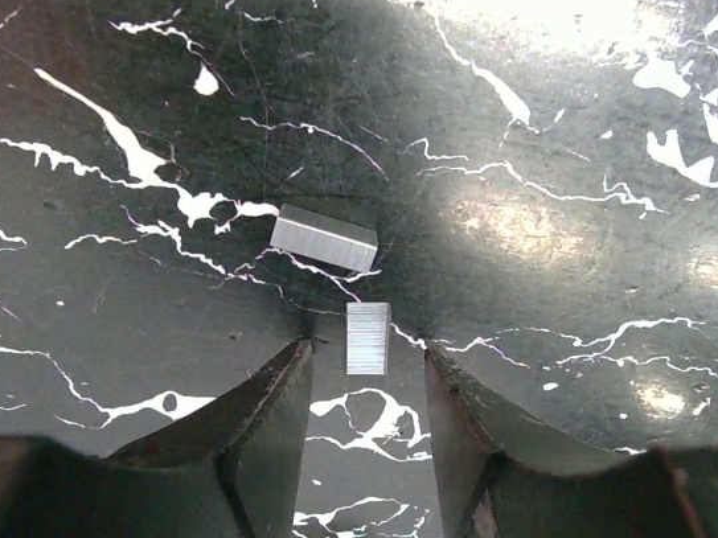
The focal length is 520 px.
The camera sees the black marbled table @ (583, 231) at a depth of 14 cm.
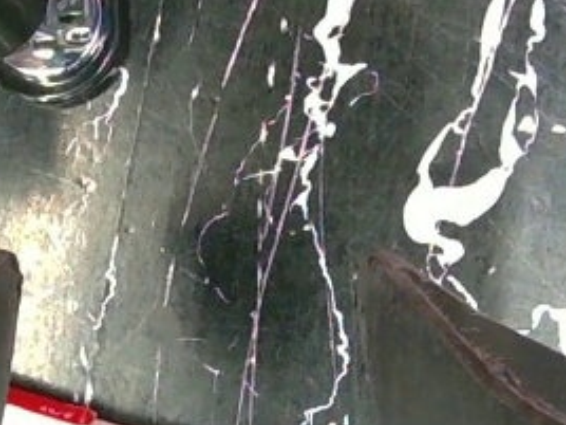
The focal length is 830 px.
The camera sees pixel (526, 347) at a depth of 10 cm.
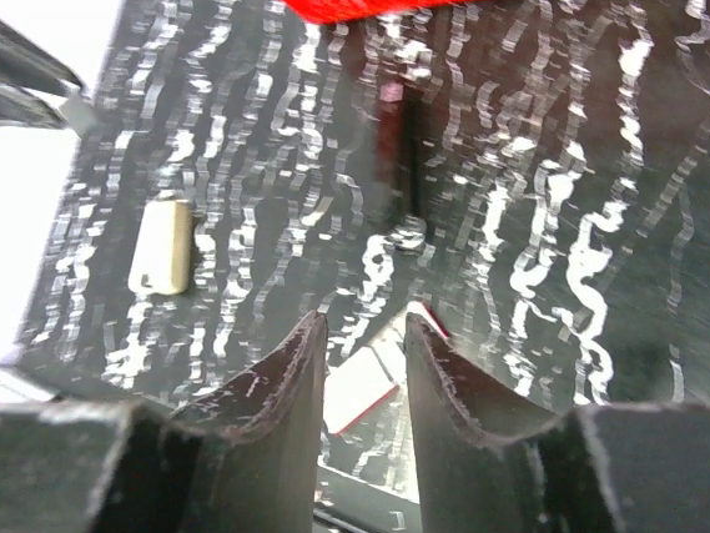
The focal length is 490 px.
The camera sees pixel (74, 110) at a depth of 20 cm.
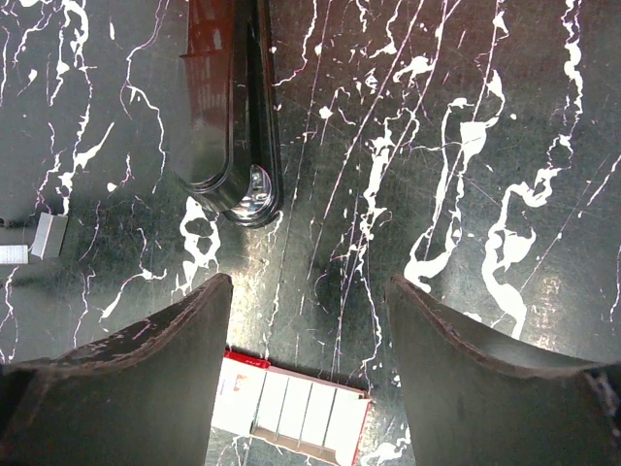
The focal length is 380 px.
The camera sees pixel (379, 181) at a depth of 21 cm.
